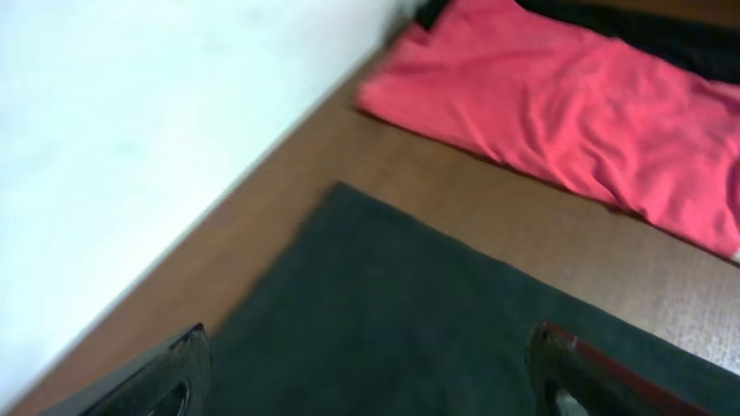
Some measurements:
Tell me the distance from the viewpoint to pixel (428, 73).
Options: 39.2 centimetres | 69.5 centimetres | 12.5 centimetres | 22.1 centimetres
39.2 centimetres

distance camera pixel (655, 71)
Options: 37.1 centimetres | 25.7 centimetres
37.1 centimetres

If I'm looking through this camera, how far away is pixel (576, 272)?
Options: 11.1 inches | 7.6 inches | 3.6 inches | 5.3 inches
11.1 inches

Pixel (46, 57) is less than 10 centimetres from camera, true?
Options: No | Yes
No

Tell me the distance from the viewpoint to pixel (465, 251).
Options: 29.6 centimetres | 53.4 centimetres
29.6 centimetres

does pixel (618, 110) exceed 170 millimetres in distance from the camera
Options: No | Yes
Yes

